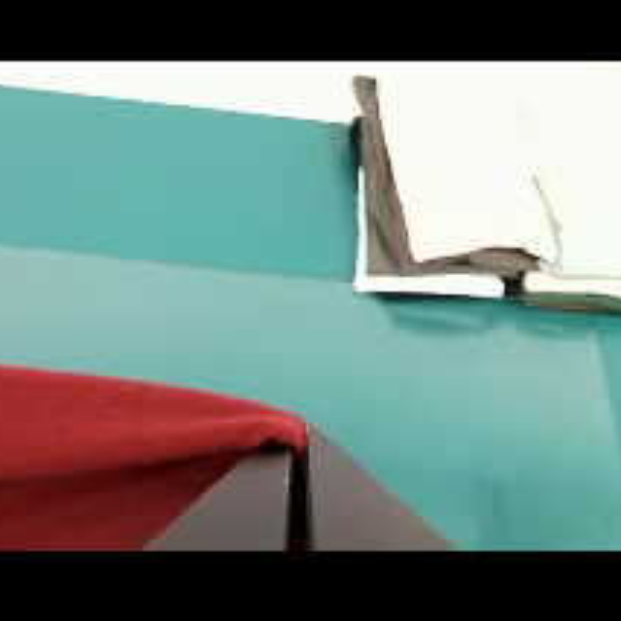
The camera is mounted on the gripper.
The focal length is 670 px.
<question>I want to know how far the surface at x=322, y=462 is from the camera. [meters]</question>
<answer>0.144 meters</answer>
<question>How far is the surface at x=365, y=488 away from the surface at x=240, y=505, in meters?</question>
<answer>0.026 meters</answer>
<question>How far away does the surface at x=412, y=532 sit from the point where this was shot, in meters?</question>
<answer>0.111 meters</answer>
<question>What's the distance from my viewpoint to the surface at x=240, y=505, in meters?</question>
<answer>0.118 meters</answer>
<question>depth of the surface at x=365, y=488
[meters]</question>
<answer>0.130 meters</answer>
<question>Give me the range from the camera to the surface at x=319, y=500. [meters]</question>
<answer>0.123 meters</answer>
